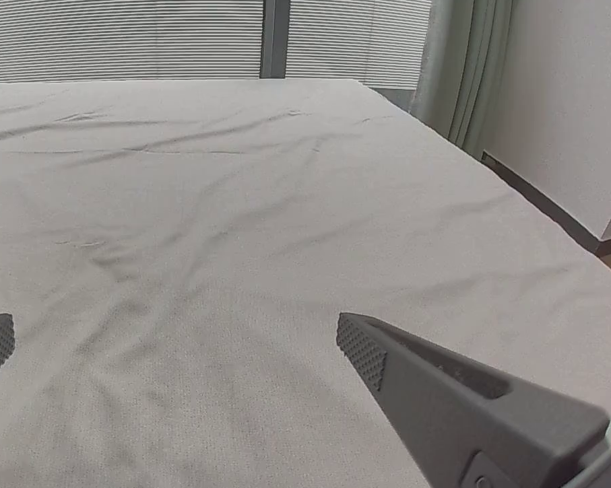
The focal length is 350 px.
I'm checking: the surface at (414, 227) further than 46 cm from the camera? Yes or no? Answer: yes
